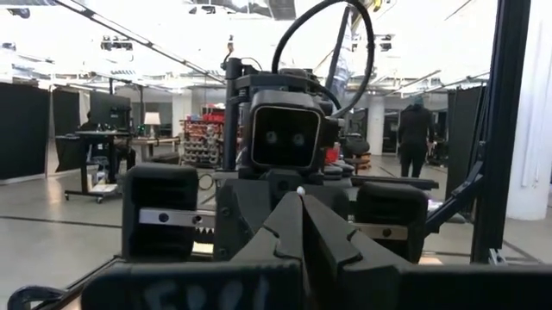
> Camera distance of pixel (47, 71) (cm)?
Pixel (47, 71) sits about 448.3 cm away.
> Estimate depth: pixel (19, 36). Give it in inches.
Roughly 167.0 in.
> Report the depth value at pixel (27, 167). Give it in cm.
The depth is 399.2 cm.
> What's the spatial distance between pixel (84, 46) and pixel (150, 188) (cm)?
They're about 571.6 cm apart.
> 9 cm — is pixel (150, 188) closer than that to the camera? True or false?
false
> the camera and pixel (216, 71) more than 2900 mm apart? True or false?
true
